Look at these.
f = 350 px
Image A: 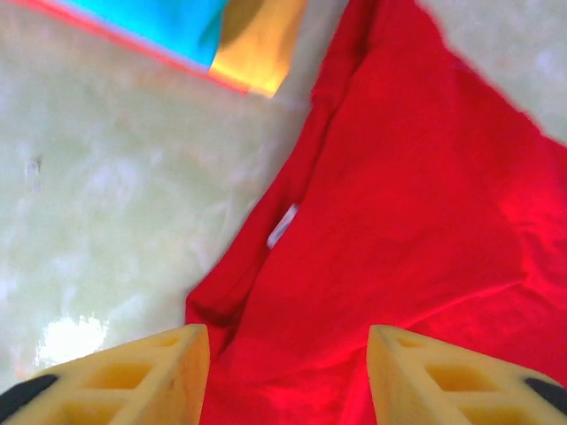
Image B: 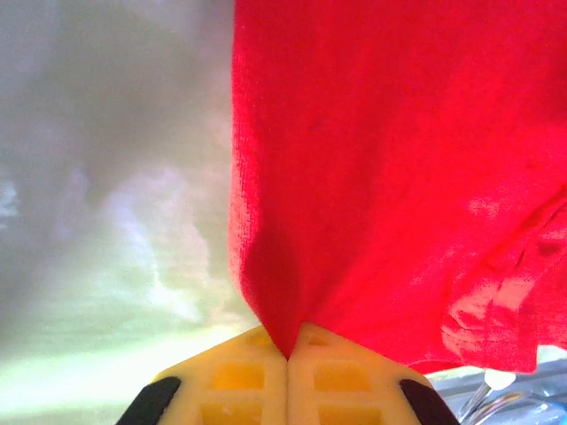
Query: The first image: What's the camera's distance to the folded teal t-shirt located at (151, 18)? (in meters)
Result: 0.138 m
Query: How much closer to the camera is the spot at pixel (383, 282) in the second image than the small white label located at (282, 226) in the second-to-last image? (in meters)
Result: 0.093 m
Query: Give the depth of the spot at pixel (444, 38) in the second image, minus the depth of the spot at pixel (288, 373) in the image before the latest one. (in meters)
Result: -0.123 m
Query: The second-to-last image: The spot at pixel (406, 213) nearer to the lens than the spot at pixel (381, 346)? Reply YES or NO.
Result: NO
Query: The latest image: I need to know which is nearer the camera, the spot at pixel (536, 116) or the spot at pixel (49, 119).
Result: The spot at pixel (49, 119)
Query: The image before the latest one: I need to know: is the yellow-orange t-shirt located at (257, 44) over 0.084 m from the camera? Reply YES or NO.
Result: YES
